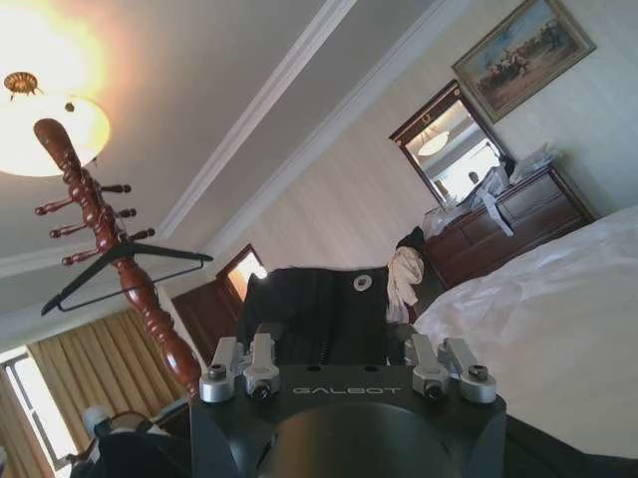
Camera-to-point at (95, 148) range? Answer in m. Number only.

2.11

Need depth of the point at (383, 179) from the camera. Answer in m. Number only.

3.93

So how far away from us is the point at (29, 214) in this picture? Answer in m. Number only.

3.09

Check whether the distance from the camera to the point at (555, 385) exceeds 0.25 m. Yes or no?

yes

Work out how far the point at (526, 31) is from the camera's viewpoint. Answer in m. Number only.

2.96

